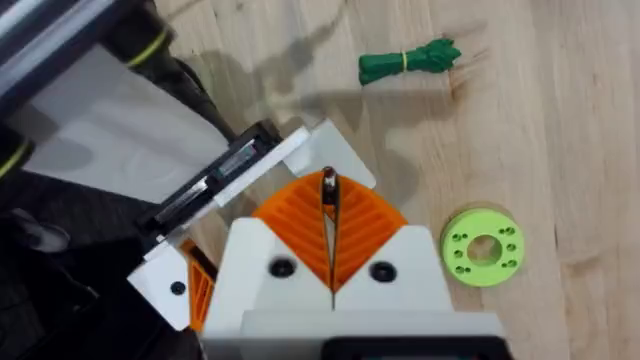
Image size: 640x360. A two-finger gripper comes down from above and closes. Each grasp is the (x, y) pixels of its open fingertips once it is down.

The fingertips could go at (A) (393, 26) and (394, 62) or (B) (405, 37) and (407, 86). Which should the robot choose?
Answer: B

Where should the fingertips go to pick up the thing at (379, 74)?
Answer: [[404, 41], [408, 83]]

